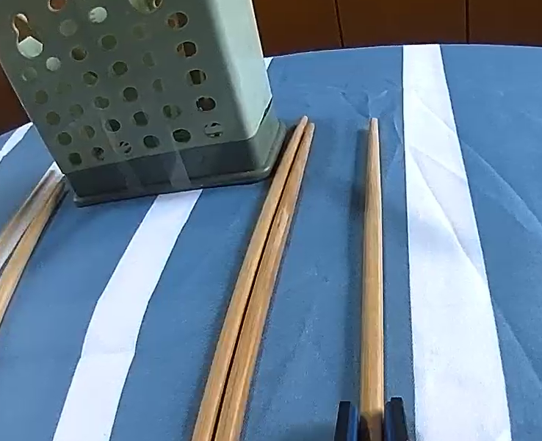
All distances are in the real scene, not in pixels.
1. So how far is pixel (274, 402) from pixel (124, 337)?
approx. 7.3 cm
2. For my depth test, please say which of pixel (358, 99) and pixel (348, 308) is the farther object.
pixel (358, 99)
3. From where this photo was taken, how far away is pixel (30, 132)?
approx. 41.8 cm
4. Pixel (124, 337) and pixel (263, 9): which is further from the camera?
pixel (263, 9)
